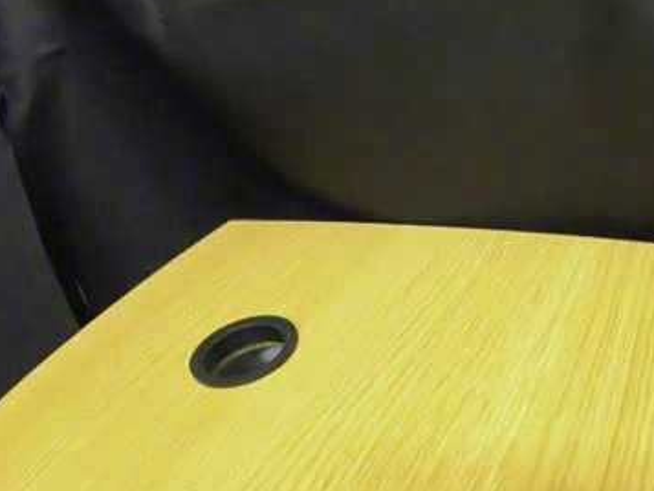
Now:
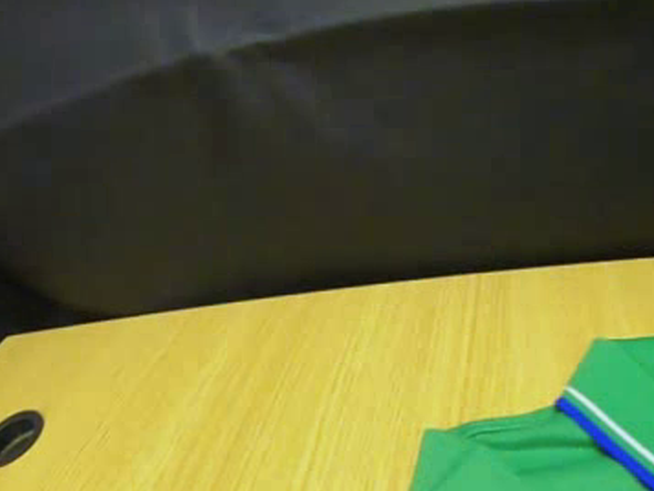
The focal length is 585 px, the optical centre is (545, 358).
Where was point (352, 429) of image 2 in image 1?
out of view
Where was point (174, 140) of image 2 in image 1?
[540, 33]
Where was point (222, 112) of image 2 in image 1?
[616, 15]
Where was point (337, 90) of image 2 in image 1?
out of view
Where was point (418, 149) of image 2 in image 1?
out of view
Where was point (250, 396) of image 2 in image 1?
[624, 359]
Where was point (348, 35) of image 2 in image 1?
out of view
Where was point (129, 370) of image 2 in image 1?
[424, 292]
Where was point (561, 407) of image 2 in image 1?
out of view
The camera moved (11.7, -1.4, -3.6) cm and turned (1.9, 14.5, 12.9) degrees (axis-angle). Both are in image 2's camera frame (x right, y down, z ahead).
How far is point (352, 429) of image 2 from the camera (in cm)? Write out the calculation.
In image 1: out of view, so can't triangulate
Estimated depth ≈ 23.4 cm
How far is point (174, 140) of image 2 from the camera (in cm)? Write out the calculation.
In image 1: (540, 33)
Lens distortion: too large to triangulate
Estimated depth ≈ 27.7 cm
